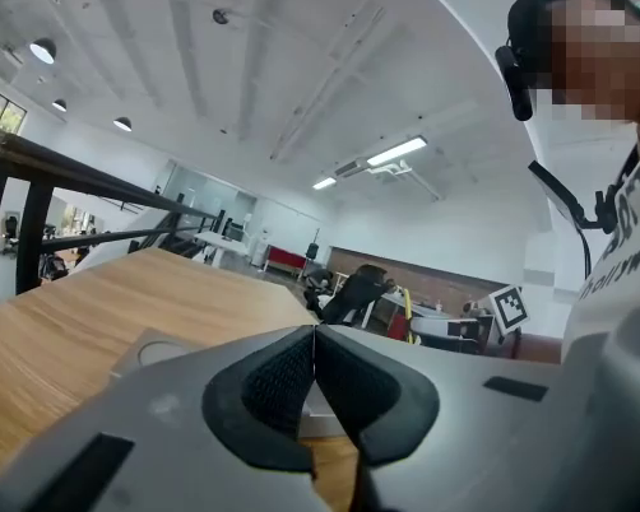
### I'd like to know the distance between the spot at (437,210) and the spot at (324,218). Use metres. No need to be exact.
About 3.4 m.

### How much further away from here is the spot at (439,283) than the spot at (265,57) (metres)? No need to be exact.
Around 1.2 m, I think.

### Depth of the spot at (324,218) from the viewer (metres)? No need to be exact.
Its depth is about 5.9 m.

